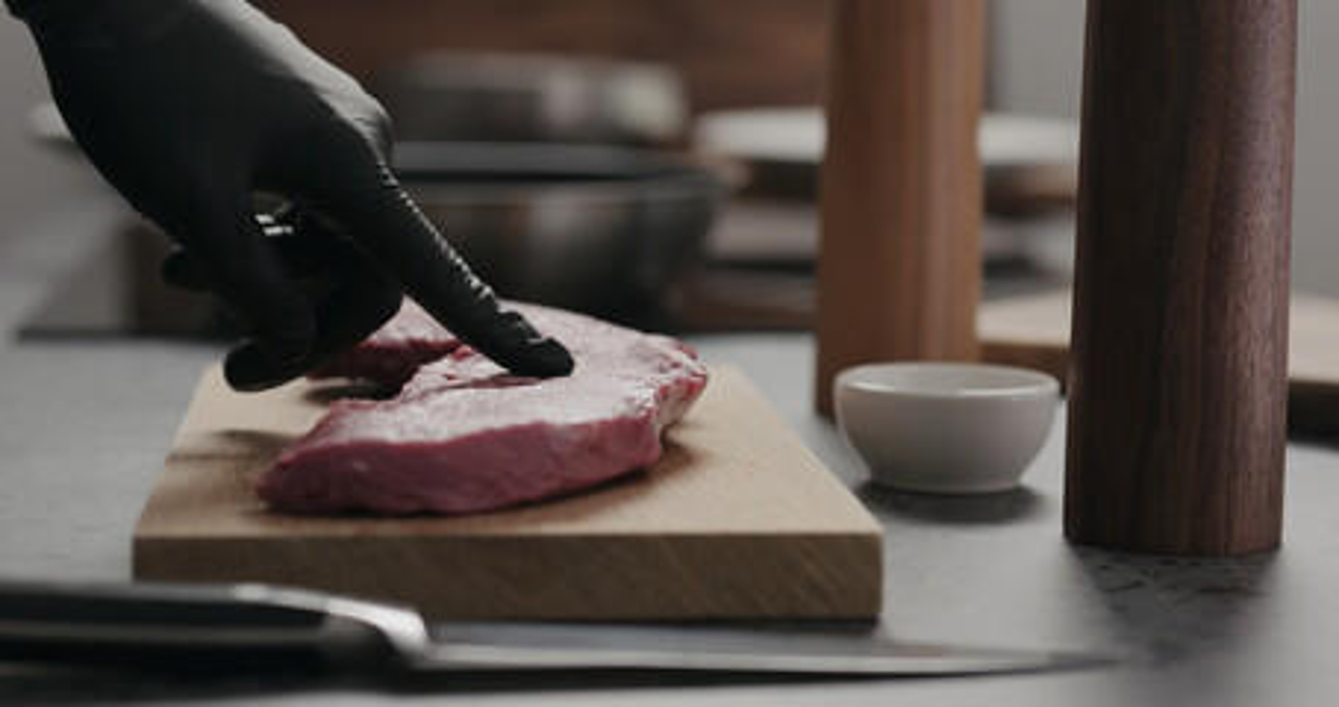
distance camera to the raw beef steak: 104.8 centimeters.
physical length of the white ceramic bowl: 8.4 centimeters.
